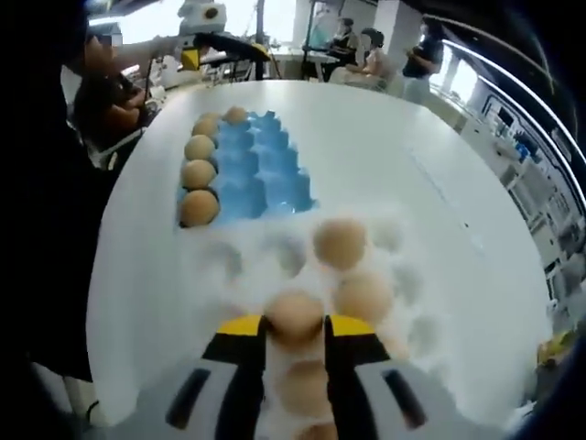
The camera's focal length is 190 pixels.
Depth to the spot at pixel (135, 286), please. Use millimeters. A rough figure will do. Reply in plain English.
It's roughly 137mm from the lens.

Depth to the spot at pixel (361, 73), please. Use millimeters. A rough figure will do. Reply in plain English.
It's roughly 1565mm from the lens.

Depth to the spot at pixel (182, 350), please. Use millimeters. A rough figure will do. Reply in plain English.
It's roughly 98mm from the lens.

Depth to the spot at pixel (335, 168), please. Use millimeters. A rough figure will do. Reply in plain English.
It's roughly 259mm from the lens.

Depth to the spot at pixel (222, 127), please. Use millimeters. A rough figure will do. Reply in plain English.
It's roughly 245mm from the lens.

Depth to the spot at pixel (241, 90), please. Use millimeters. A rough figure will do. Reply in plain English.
It's roughly 456mm from the lens.

